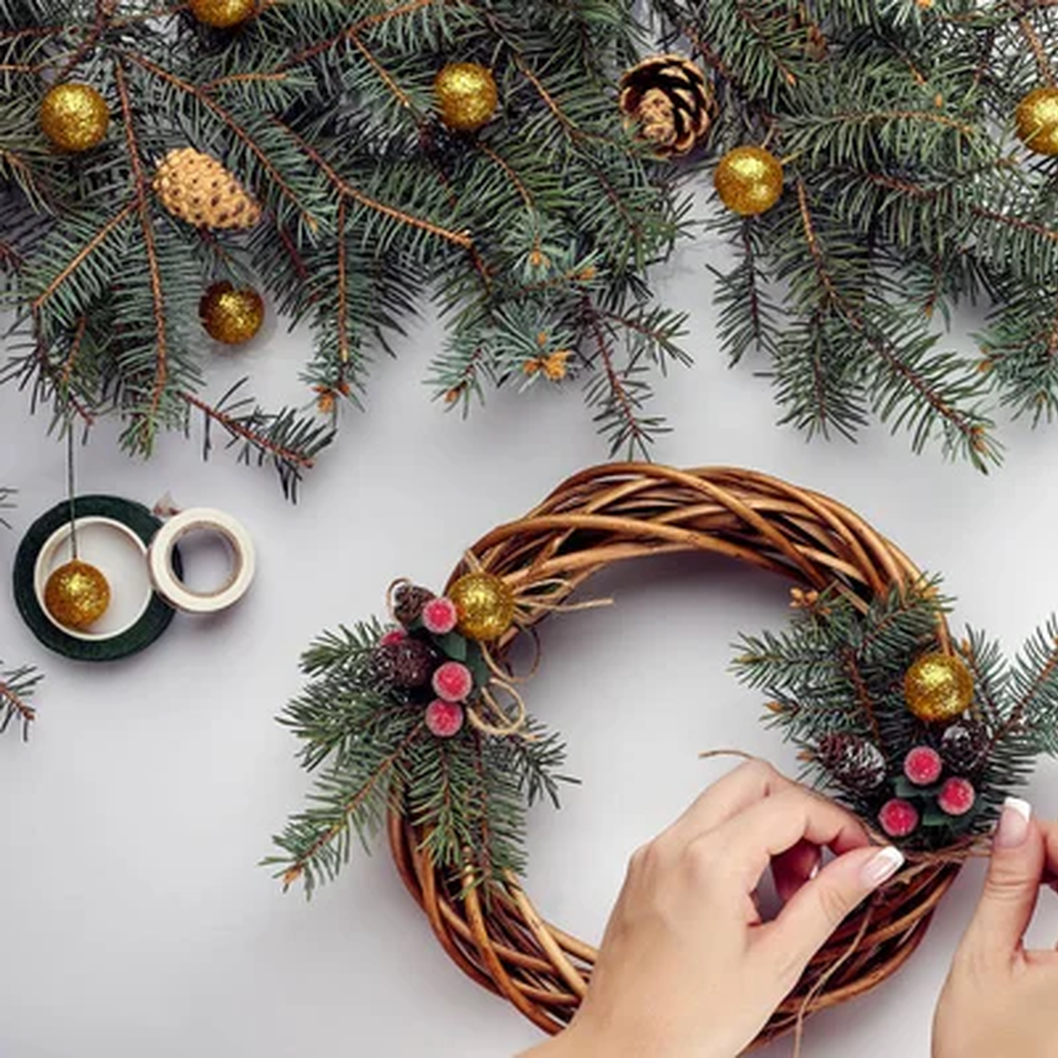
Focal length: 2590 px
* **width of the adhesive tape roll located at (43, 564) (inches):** 2.4
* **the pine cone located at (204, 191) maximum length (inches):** 1.6
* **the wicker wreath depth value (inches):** 37.9
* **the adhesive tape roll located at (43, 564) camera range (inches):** 38.9
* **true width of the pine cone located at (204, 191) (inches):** 0.9
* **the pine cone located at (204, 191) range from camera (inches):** 36.2
